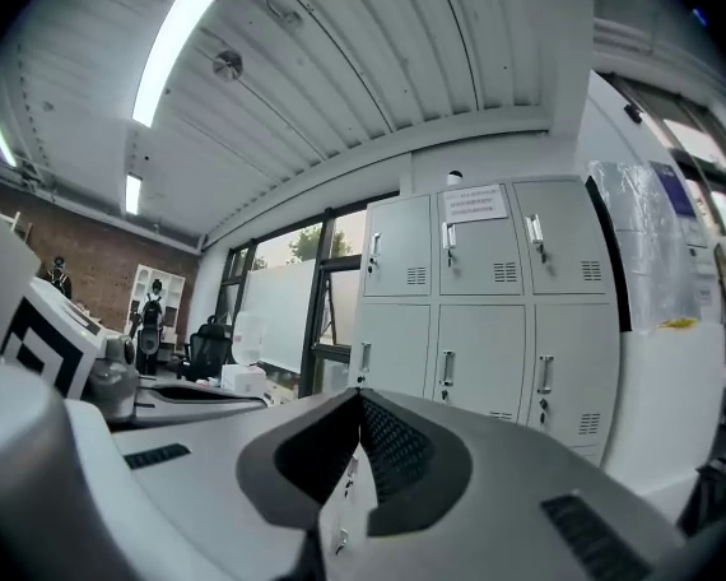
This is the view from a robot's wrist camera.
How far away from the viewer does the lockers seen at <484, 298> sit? It's 0.54 metres away.
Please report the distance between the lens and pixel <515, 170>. It's roughly 0.99 metres from the lens.
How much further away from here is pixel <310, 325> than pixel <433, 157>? By about 0.49 metres.
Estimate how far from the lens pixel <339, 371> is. Pixel <339, 371> sits about 1.74 metres away.
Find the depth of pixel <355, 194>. The camera is 1.94 metres from pixel <355, 194>.
